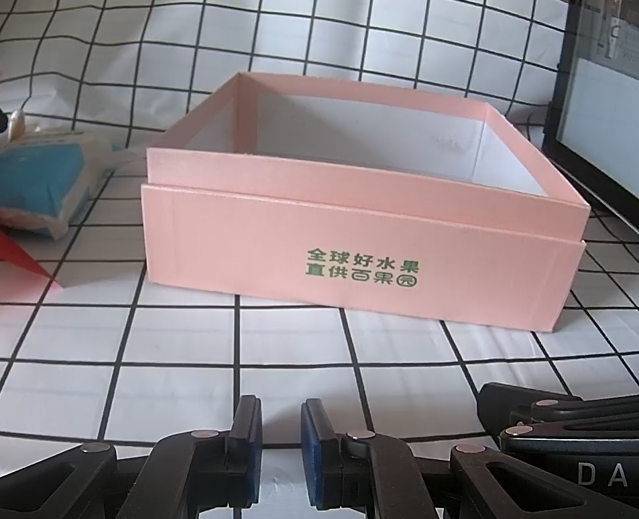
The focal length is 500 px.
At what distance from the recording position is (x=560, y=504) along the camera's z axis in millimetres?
71

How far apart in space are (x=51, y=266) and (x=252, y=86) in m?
0.20

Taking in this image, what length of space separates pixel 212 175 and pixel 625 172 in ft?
1.01

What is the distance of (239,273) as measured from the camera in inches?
8.61

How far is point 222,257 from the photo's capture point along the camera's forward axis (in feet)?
0.70

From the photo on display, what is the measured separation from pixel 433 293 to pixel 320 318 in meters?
0.05

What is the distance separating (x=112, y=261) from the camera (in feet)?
0.78

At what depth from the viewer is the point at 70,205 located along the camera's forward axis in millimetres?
253

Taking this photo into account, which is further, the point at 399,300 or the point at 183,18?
the point at 183,18

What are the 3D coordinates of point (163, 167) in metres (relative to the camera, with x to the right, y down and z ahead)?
(-0.064, -0.039, 0.201)

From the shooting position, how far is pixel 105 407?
0.16 meters

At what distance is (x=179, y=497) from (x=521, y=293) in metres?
0.19

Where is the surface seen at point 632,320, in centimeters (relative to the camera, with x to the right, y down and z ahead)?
(17.9, 3.1, 24.5)

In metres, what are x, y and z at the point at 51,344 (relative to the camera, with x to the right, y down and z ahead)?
(-0.107, 0.033, 0.180)

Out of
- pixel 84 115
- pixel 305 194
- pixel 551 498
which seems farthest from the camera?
pixel 84 115

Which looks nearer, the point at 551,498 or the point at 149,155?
the point at 551,498

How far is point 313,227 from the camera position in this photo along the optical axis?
203 mm

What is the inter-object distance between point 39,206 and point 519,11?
1.299 feet

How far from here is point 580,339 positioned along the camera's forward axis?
0.22m

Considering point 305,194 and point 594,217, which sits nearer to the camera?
point 305,194

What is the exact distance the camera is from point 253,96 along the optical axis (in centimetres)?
35.7

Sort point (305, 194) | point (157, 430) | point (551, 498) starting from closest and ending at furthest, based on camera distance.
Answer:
point (551, 498), point (157, 430), point (305, 194)

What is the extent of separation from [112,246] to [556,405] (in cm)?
22.0
